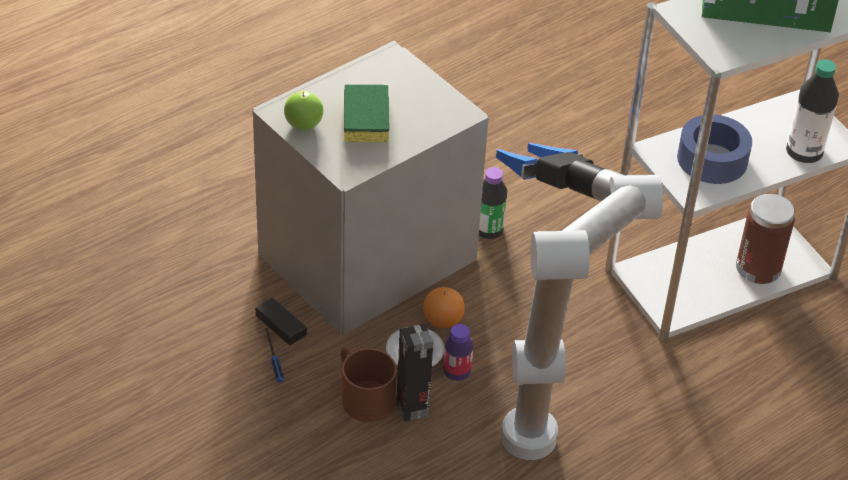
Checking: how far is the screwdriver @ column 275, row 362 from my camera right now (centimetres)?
293

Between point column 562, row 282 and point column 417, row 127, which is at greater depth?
point column 417, row 127

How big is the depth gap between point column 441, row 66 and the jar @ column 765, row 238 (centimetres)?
49

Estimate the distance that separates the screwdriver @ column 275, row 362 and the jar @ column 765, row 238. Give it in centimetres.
85

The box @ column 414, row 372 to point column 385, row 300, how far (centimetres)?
26

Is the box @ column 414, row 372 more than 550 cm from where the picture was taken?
No.

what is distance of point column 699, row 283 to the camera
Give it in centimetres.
309

